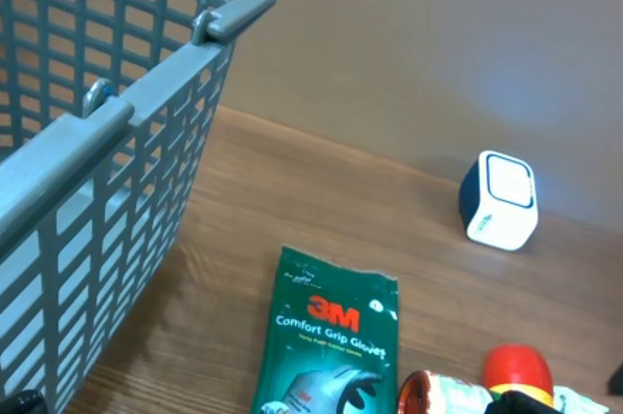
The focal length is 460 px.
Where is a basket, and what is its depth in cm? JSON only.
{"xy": [16, 107], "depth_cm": 46.3}
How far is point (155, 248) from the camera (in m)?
0.360
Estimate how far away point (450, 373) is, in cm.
47.4
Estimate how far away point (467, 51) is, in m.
0.632
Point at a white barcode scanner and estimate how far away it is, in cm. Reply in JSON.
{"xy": [498, 209], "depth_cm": 61.9}
